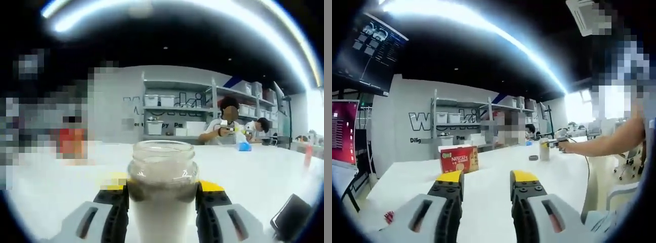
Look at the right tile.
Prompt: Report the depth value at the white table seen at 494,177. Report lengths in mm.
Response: Estimated at 524 mm.

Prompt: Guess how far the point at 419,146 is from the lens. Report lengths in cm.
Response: Roughly 219.5 cm from the viewpoint.

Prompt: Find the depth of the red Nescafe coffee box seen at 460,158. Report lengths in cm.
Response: It's 60.1 cm away.

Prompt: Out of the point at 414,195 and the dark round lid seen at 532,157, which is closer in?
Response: The point at 414,195 is closest.

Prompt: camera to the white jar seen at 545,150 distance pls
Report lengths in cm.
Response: I'd estimate 67.8 cm.

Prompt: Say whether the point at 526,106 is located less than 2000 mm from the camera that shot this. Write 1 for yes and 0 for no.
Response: 0

